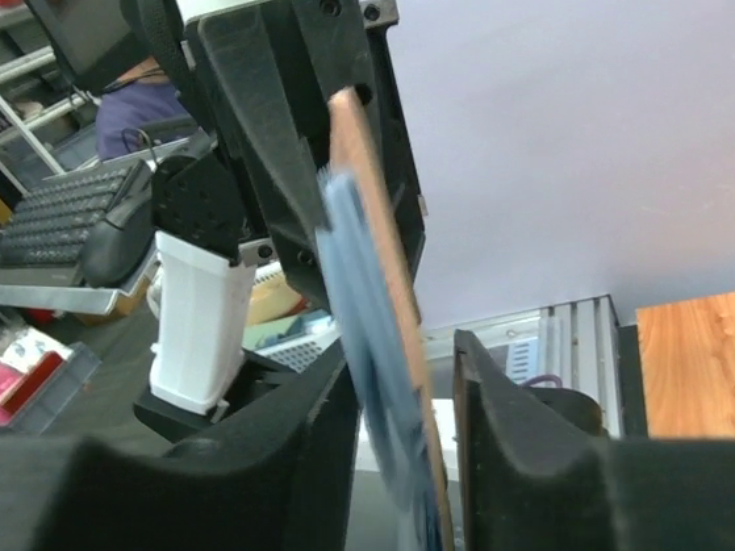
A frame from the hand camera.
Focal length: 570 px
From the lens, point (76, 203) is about 63.5 centimetres away.
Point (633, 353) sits 61.4 centimetres from the camera.
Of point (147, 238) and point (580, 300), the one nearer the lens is point (147, 238).
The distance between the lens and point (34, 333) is 346.7 centimetres.
